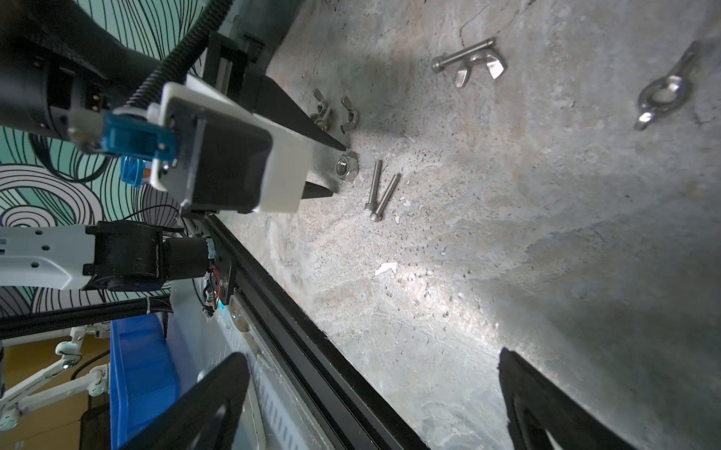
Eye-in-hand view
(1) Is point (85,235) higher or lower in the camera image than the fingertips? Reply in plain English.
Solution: In the camera image, point (85,235) appears higher than the fingertips.
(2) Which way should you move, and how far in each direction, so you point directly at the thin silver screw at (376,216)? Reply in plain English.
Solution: Needs 0.3 inches right and 0.3 inches up to point at the thin silver screw at (376,216).
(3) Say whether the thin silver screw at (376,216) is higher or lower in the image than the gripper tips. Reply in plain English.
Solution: In the image, the thin silver screw at (376,216) appears higher than the gripper tips.
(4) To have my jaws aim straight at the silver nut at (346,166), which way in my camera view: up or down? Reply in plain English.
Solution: Up in the wrist-cam view.
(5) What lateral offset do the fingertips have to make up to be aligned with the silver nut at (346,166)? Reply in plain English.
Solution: Should be 0.7 inches left.
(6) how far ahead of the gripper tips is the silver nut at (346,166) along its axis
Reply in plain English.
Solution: That'd be 6.0 inches.
